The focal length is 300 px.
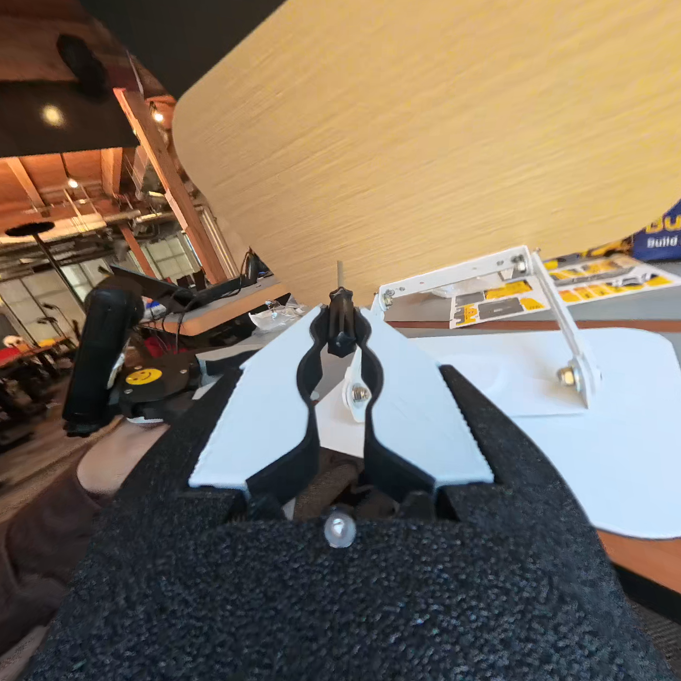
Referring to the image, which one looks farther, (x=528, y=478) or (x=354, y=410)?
(x=354, y=410)

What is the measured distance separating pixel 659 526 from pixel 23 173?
697.8 cm

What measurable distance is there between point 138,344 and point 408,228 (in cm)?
117.4

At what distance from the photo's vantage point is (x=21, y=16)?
8.625ft

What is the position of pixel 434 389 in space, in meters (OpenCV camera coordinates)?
(0.027, 0.014, 0.087)

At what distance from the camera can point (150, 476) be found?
0.211 feet

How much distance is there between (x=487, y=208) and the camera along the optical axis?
0.24m

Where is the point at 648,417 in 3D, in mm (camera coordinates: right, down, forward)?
(150, 37, 144)

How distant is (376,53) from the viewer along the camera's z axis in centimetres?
17.5

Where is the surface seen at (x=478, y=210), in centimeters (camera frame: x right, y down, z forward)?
(11.2, -10.6, 24.1)

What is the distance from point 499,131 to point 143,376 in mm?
327

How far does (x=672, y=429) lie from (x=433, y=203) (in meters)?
0.20

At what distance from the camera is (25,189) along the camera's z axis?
484.1 cm

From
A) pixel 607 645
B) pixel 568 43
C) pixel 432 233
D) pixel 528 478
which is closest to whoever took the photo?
pixel 607 645

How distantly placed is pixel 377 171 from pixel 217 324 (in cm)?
48.9

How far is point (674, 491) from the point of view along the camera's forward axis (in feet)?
0.37

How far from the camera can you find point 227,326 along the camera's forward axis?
91.2 cm

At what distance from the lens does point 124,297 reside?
0.21 meters

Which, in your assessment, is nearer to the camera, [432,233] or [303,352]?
[303,352]

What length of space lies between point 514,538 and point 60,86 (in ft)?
15.24

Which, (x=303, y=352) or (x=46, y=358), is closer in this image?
(x=303, y=352)

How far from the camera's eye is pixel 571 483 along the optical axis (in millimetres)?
129

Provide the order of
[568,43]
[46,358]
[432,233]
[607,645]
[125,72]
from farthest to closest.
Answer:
[46,358], [125,72], [432,233], [568,43], [607,645]
